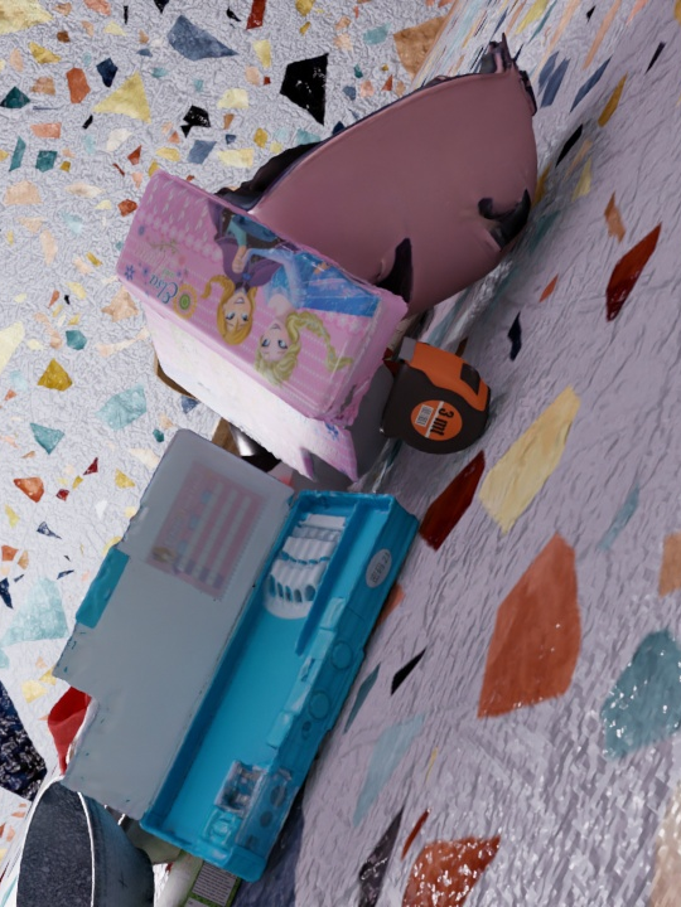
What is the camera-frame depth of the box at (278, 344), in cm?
72.7
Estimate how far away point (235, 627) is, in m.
0.642
